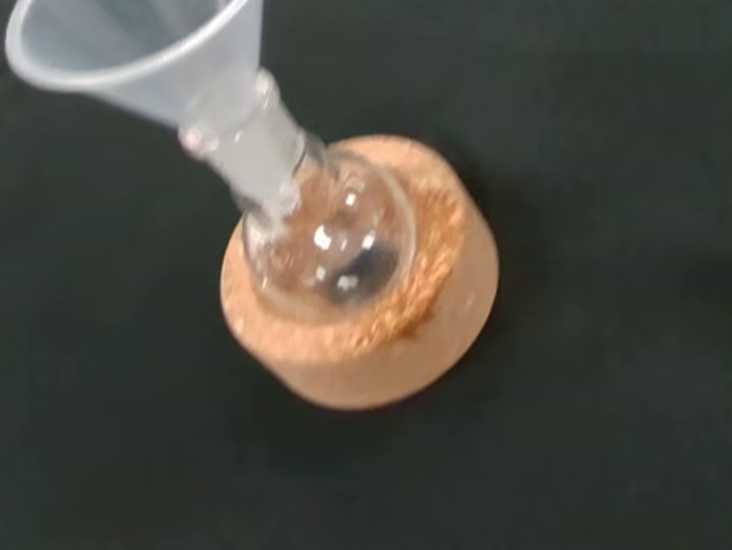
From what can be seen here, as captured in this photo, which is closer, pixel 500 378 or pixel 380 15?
pixel 500 378

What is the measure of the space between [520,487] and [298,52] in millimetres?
207

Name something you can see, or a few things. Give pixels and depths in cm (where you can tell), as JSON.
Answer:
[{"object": "cork ring", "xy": [433, 318]}, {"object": "small round-bottom flask", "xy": [330, 233], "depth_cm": 27.0}, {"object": "clear plastic funnel", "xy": [147, 2]}]

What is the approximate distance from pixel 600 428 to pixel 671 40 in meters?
0.134

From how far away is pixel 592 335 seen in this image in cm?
27.9

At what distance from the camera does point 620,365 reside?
10.64 inches

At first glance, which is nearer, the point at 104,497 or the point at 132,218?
the point at 104,497

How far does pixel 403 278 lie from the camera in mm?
276

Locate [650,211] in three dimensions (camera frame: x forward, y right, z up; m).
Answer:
(0.292, 0.082, 0.018)

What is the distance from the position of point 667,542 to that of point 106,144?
0.903ft

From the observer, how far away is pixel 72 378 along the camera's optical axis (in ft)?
1.159

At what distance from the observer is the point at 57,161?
0.425 meters

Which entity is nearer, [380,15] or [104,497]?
[104,497]

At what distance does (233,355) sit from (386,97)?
108 mm

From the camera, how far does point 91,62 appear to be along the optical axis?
0.778ft

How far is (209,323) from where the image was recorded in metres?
0.341

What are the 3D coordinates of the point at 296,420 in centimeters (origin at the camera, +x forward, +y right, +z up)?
(30.4, -2.1, -4.3)

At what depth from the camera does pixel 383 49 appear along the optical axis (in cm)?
37.9
